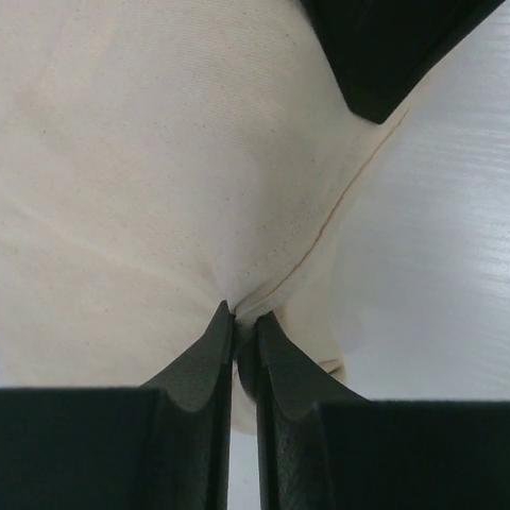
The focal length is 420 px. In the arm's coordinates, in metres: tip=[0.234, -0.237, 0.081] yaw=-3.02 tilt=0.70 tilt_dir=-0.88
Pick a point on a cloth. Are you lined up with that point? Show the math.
Cloth: pixel (151, 162)
Going straight down, the gripper lands at: (286, 278)
Gap right in the image ≈ -0.069 m
Gap up in the image ≈ 0.050 m
Image right, in the arm's axes = (cos(yaw), sin(yaw)) = (cos(-3.02), sin(-3.02)) = (-0.993, -0.121)
Image up, in the arm's axes = (-sin(yaw), cos(yaw)) = (0.121, -0.993)
Move = gap right · image right + gap up · image up = -0.069 · (-0.993, -0.121) + 0.050 · (0.121, -0.993) = (0.075, -0.041) m
New position = tip + move = (0.234, -0.237) + (0.075, -0.041) = (0.309, -0.278) m
Length of the move = √(0.075² + (-0.041)²) = 0.085 m
Lined up (within 0.02 m)? 0.085 ≥ 0.02, so no
